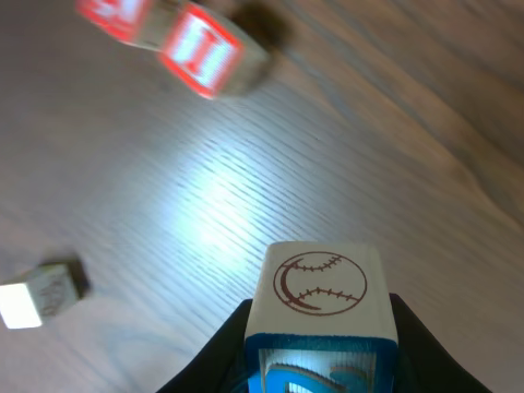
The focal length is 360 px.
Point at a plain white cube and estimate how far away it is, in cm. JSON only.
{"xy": [32, 298], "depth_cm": 22.0}
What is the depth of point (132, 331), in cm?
24.7
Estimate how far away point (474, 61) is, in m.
0.16
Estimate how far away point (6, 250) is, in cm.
25.6
